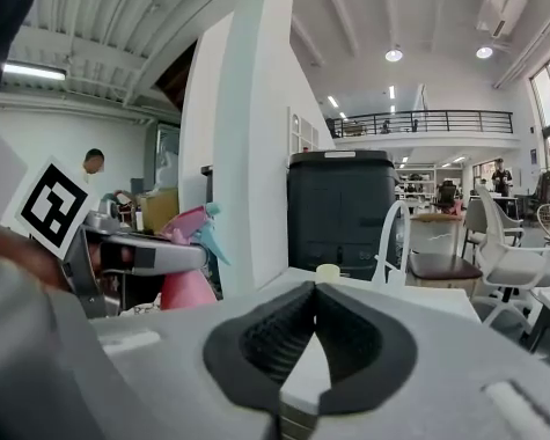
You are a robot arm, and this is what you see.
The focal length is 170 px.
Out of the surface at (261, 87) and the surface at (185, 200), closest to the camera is the surface at (261, 87).
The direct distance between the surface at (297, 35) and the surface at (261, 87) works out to 554 centimeters.
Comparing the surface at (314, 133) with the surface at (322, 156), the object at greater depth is the surface at (314, 133).
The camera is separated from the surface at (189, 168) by 134 centimeters.
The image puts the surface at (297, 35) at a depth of 341 centimeters.
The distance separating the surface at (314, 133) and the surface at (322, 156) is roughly 219 centimeters.
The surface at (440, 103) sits 316 centimeters from the camera.
